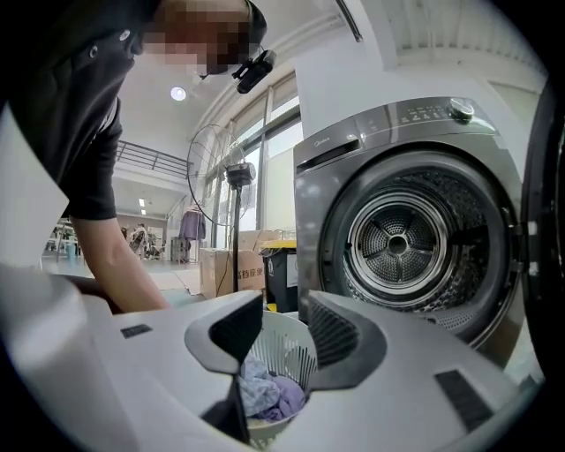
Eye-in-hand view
Judging by eye, pixel 350,237 is 68.3 cm from the camera.
Judging by eye, pixel 177,216 is 380.1 cm from the camera.
Judging by eye, pixel 368,144 is 24.5 cm from the camera.
Judging by eye, pixel 327,117 is 114.9 cm from the camera.
Judging by eye, pixel 229,267 is 102.9 cm from the camera.
Judging by eye, pixel 313,237 is 32.2 cm from the camera.
The distance between the lens and pixel 214,233 is 295.1 cm.
